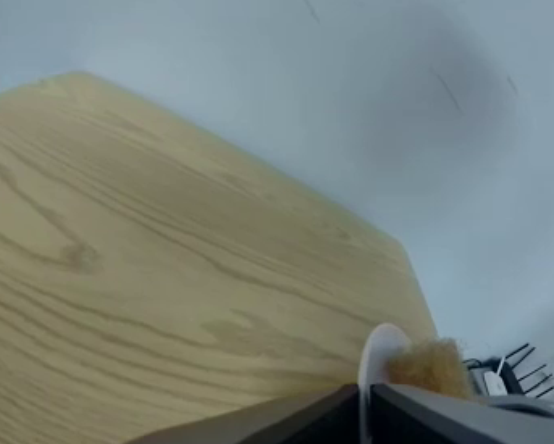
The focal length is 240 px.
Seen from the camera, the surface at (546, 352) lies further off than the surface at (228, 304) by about 507 mm.
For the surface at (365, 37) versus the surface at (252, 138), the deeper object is the surface at (252, 138).
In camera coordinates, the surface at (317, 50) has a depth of 270 mm.
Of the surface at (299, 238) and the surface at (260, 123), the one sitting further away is the surface at (260, 123).
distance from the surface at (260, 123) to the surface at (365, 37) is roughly 169 mm
